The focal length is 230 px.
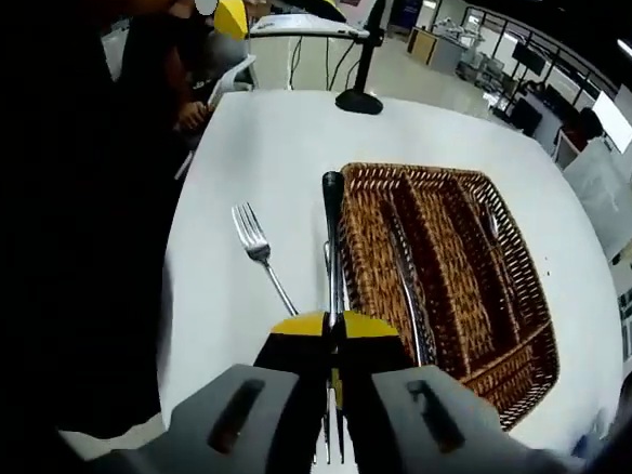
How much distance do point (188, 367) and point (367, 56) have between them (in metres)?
0.808

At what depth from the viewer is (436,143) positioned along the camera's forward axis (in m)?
0.393

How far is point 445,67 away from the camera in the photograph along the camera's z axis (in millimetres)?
3188

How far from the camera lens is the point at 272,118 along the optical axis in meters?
0.377

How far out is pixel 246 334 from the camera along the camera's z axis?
20.2 centimetres

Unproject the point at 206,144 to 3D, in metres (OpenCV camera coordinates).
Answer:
(-0.187, -0.150, 0.330)

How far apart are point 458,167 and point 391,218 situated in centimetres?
22.1

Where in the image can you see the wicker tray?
[518,346]

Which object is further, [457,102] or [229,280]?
[457,102]

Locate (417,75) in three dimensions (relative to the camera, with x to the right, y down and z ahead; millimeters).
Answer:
(1694, -2714, 2876)

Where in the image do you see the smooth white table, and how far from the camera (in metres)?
(286, 135), 0.353 metres

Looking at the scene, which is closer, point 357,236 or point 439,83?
point 357,236

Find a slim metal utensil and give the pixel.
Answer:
[332, 233]

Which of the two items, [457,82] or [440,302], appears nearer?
[440,302]

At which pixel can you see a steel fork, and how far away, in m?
(260, 250), 0.247 m

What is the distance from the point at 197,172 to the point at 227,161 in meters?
0.050

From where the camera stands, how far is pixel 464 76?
10.874ft

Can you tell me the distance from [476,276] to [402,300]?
0.113 meters

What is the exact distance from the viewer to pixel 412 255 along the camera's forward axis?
0.251m

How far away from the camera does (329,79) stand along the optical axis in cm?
225.4

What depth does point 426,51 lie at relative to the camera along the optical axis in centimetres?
303.5
